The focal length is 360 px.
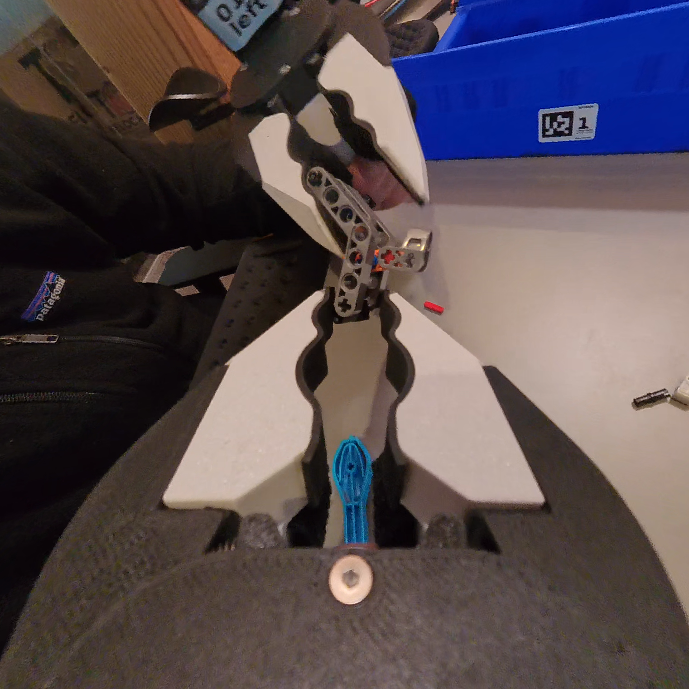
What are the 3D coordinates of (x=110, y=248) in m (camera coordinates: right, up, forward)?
(-0.214, 0.090, 0.339)

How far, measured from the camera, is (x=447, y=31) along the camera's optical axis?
0.379 metres

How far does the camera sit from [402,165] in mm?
139

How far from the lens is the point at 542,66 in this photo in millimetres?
242

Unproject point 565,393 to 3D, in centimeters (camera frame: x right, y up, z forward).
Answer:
(13.2, -2.8, 21.4)

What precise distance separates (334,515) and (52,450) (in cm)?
18.1

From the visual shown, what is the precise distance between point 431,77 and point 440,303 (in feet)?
0.605

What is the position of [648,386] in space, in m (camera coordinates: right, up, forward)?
(0.170, -0.023, 0.199)

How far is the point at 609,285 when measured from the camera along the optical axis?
23.3 cm

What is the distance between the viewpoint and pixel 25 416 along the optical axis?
230 mm

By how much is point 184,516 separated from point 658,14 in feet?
1.070

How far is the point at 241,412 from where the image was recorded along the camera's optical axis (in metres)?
0.081

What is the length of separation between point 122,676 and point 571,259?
0.298 meters

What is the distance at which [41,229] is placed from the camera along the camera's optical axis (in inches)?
10.76

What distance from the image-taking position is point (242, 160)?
7.52 inches

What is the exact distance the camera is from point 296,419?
0.080 meters

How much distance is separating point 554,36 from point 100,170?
36.8 cm

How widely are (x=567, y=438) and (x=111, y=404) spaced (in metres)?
0.288
